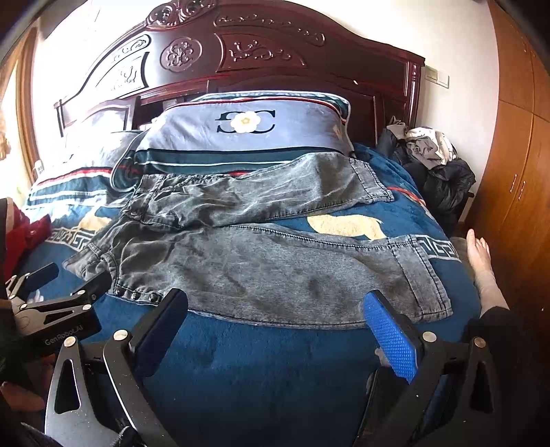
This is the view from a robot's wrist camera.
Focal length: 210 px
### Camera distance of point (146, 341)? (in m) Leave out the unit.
0.062

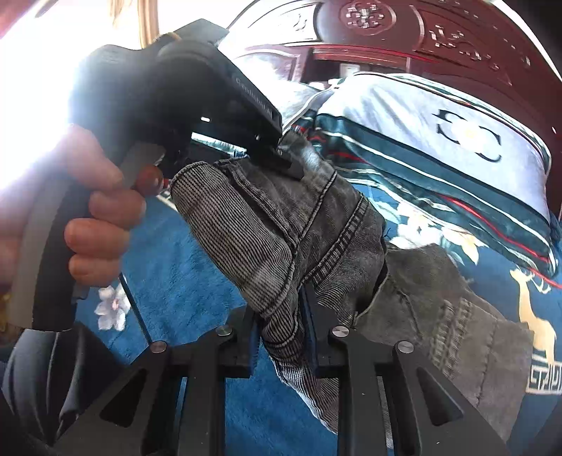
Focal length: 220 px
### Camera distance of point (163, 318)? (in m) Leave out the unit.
0.203

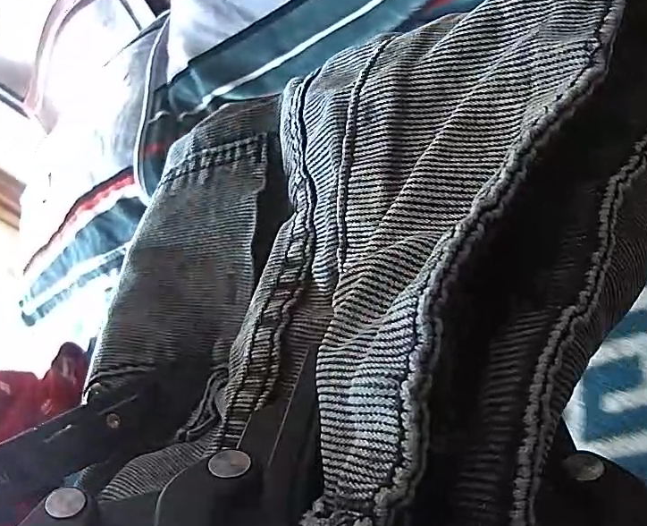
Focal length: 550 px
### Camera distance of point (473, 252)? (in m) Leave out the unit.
0.079

